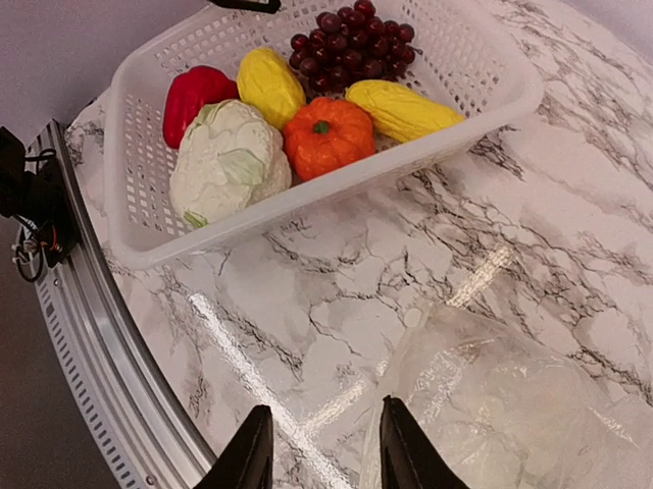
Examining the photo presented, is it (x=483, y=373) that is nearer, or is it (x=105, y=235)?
(x=483, y=373)

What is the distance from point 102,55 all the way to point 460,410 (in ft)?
2.341

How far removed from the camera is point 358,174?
20.8 cm

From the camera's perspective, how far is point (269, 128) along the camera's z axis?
0.867ft

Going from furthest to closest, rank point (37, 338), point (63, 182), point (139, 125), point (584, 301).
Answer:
point (63, 182), point (37, 338), point (139, 125), point (584, 301)

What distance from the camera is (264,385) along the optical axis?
0.285 meters

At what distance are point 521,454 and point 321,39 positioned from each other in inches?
16.77

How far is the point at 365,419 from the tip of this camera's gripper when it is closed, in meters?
0.193

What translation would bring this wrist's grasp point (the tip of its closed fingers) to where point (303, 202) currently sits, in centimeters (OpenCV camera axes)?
(-1.0, -7.6, 11.8)

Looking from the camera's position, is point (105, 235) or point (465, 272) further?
point (105, 235)

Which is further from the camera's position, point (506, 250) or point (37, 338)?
point (37, 338)

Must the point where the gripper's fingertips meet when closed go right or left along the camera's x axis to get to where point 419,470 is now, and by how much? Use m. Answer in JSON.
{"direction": "right", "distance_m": 0.020}

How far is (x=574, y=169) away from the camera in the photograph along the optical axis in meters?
0.277

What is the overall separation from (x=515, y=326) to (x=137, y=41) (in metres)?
0.688

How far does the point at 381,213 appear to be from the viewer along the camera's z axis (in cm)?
30.9

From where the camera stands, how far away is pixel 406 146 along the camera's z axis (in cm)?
20.6

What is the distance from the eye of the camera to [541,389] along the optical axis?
23.2 centimetres

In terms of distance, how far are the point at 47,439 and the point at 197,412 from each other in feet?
0.858

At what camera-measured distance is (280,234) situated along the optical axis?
32.4 cm

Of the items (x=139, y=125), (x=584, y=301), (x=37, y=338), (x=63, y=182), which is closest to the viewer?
(x=584, y=301)

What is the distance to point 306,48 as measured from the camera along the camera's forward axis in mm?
319

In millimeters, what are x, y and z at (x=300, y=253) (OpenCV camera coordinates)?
(-16, 10, 314)

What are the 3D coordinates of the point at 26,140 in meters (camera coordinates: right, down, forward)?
(-0.562, -0.196, 0.495)

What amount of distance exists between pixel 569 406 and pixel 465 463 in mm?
100

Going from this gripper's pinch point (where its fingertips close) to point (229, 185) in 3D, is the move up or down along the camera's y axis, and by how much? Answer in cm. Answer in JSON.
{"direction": "up", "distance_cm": 9.4}

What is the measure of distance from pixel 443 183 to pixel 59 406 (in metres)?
0.507

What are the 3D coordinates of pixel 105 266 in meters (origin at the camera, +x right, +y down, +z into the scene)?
(-0.251, 0.029, 0.364)
